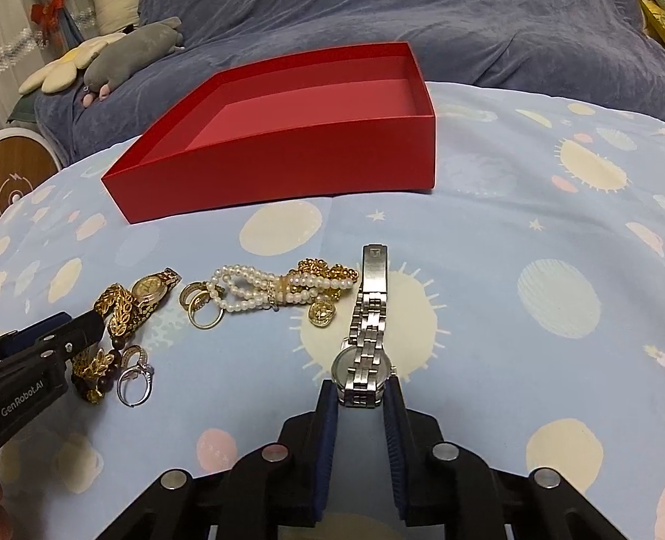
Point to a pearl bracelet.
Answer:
[271, 286]

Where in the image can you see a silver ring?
(134, 384)

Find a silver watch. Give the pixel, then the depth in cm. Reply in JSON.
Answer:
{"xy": [367, 346], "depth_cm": 13.3}

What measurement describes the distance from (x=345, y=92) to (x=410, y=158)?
20.9cm

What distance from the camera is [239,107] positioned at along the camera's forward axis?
0.371 metres

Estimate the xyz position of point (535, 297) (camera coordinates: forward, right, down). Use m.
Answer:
(0.138, 0.095, 0.011)

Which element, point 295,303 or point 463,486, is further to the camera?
point 295,303

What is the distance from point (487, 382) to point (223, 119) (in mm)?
378

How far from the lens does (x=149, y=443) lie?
0.396ft

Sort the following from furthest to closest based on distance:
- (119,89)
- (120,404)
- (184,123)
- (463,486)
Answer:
1. (119,89)
2. (184,123)
3. (120,404)
4. (463,486)

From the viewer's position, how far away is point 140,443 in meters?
0.121

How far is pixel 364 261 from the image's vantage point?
0.157 metres

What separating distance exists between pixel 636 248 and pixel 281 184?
22.9 centimetres

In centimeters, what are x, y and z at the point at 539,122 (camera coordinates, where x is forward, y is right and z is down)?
(25.9, 19.5, -14.9)

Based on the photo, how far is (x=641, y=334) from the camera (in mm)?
110

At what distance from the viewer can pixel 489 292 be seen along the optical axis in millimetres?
145

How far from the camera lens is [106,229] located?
251 mm

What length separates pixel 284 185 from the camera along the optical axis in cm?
20.8

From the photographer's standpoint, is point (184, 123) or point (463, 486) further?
point (184, 123)

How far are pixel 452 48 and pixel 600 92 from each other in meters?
0.410
